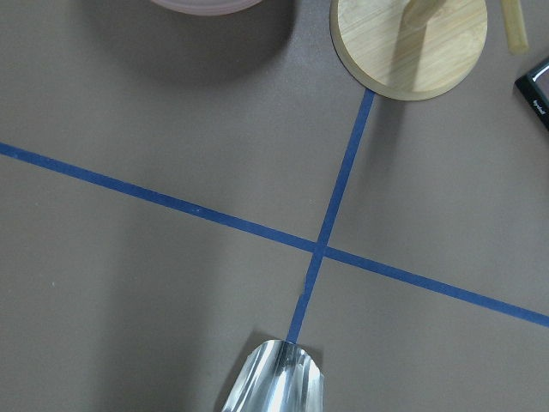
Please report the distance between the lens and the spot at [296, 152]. 370 mm.
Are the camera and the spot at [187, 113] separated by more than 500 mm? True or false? False.
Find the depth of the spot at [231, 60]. 369 mm.
